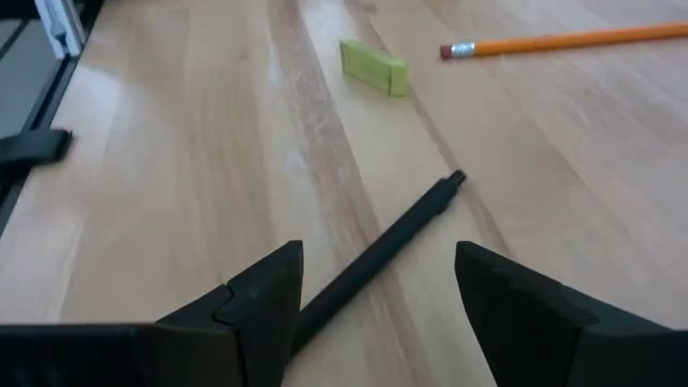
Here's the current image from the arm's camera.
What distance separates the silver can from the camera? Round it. can't see any silver can
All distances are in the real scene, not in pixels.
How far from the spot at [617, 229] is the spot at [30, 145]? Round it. 31 centimeters
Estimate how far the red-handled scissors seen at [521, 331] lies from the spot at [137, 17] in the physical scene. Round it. red-handled scissors not found
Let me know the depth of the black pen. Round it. 14 centimeters
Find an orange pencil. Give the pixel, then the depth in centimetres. [559, 42], 21 centimeters
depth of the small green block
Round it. 20 centimeters
